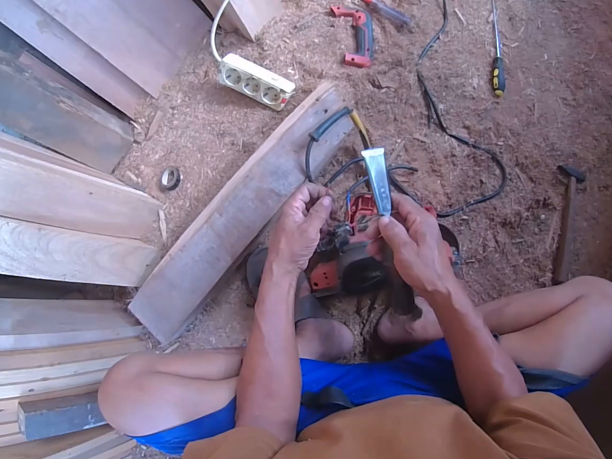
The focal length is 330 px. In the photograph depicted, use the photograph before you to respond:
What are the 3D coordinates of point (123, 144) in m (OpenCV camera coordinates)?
(-0.422, -0.196, 0.663)

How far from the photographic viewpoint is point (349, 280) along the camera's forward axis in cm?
53.6

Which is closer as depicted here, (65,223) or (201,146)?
(65,223)

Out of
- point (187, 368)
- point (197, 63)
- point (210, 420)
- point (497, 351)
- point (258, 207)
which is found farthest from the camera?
point (197, 63)

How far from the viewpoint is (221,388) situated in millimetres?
413

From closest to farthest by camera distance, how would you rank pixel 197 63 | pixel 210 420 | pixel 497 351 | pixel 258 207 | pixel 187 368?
pixel 497 351
pixel 210 420
pixel 187 368
pixel 258 207
pixel 197 63

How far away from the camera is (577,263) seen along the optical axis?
590 mm

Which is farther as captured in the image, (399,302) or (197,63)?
(197,63)

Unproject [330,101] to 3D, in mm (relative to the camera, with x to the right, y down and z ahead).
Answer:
(44, -230, 564)

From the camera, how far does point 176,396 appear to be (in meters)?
0.375

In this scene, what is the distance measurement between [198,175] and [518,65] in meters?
0.808

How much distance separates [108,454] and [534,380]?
949 mm

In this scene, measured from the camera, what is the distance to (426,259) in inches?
13.89

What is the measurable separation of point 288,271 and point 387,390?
220 millimetres

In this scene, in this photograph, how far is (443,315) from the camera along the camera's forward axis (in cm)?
36.2

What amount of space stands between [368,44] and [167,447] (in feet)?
2.669

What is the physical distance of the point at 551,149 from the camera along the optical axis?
60.8 cm

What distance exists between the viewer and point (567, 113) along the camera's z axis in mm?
589

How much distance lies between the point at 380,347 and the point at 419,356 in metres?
0.144

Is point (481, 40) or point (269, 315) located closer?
point (269, 315)

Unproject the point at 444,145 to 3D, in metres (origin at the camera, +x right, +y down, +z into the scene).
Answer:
(0.287, -0.177, 0.632)

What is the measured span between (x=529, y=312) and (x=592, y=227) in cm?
41.7

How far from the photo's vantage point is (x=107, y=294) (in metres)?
0.697
